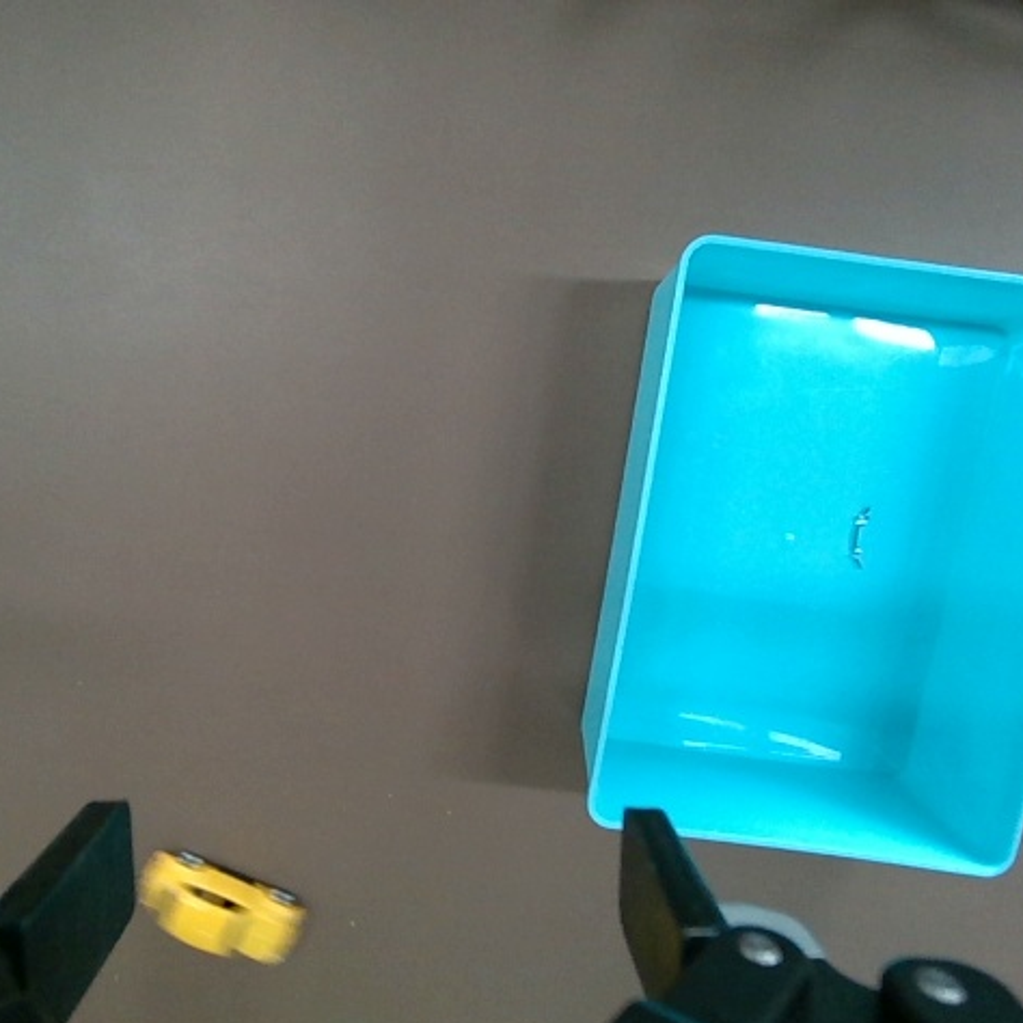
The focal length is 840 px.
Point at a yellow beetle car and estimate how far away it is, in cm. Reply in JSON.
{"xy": [214, 907], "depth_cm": 57.0}
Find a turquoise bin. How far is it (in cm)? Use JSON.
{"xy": [873, 462], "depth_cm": 52.9}
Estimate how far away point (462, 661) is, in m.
0.558
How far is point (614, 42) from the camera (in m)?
0.493
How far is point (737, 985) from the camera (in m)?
0.097
